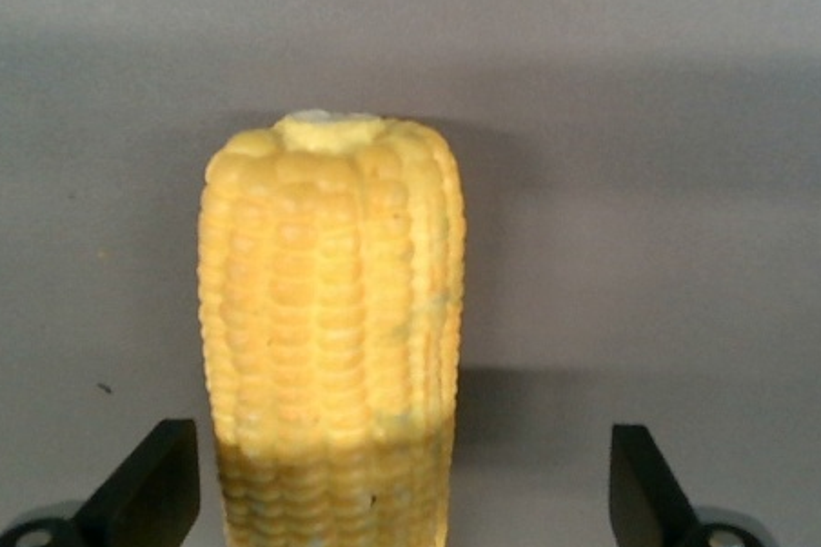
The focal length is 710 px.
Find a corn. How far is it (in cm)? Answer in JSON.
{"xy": [333, 213], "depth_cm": 11.1}
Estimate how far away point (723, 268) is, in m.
0.161
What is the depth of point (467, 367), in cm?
16.8
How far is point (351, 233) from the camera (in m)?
0.112
